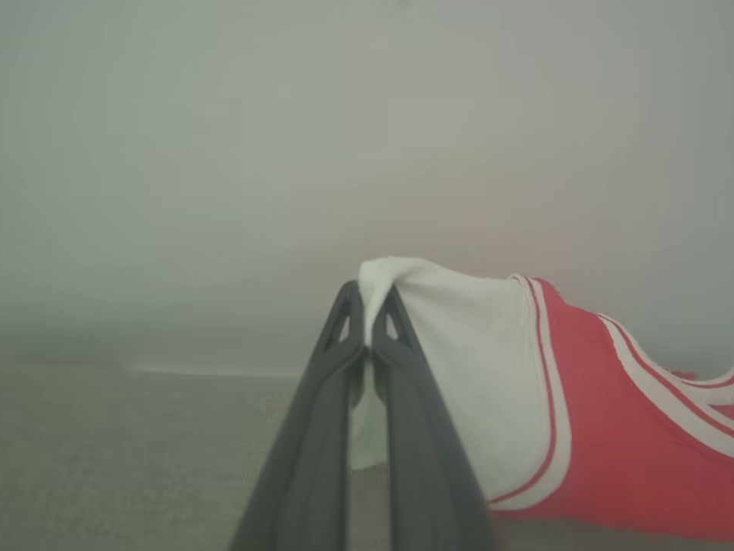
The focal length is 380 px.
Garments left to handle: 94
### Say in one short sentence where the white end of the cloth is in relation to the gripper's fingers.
The white end of the cloth is between the tips of the gripper's fingers.

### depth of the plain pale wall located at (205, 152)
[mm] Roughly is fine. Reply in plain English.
The camera is 318 millimetres from the plain pale wall located at (205, 152).

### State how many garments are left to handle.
94 garments

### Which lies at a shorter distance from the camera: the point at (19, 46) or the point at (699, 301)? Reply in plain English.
The point at (19, 46) is the nearer one.

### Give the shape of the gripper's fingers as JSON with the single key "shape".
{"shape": "long and tapered"}

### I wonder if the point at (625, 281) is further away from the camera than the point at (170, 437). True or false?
true

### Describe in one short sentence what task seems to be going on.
The gripper seems to be picking up or moving a red and white piece of fabric.

